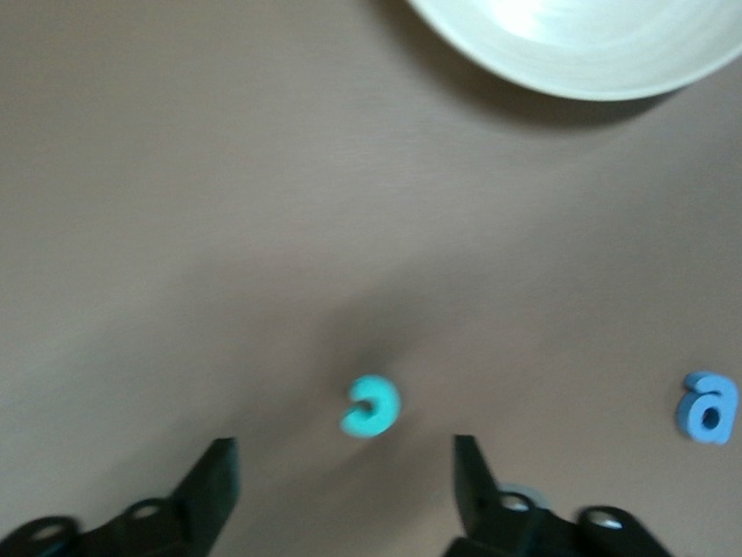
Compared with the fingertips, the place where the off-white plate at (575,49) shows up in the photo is higher.
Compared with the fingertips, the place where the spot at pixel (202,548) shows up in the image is lower.
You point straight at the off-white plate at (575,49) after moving 10.3 cm to the right and 16.6 cm up.
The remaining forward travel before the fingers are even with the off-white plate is 5.5 cm.
